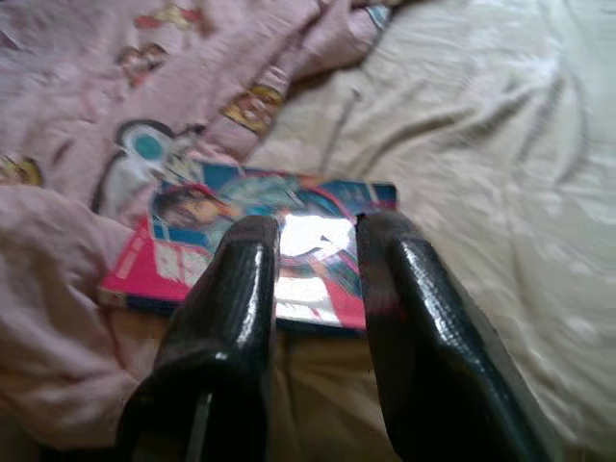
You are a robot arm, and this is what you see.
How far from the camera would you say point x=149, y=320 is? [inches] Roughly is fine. 10 inches
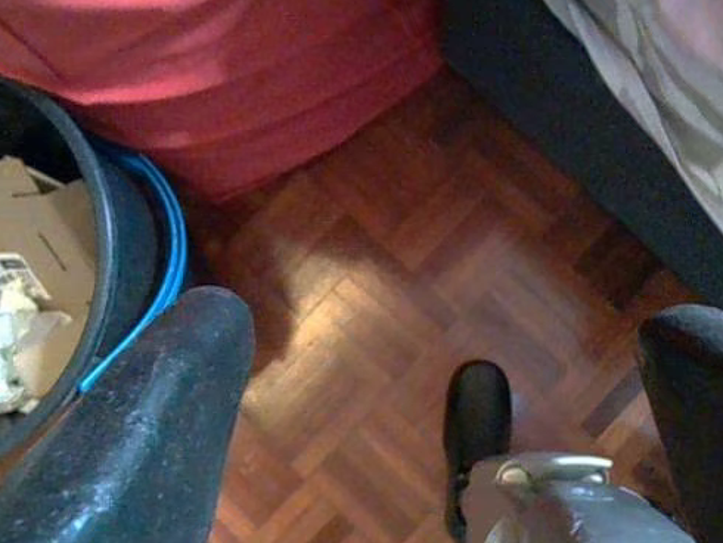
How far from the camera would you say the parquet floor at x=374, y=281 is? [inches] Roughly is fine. 26 inches
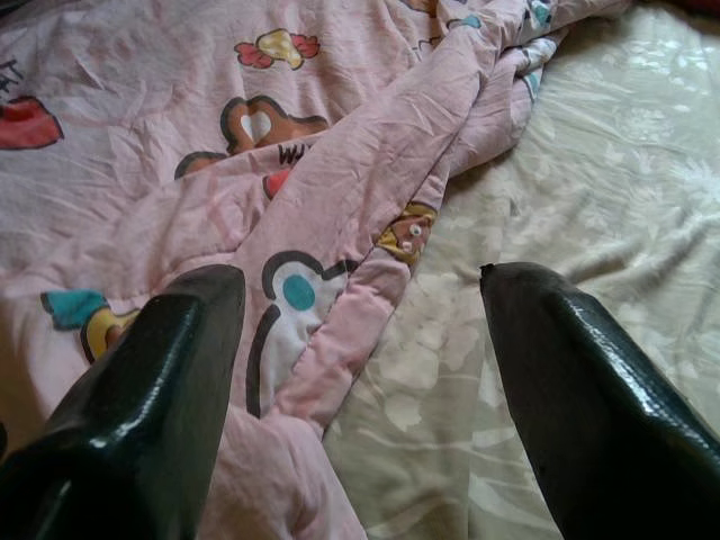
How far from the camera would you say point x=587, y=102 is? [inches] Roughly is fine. 25 inches
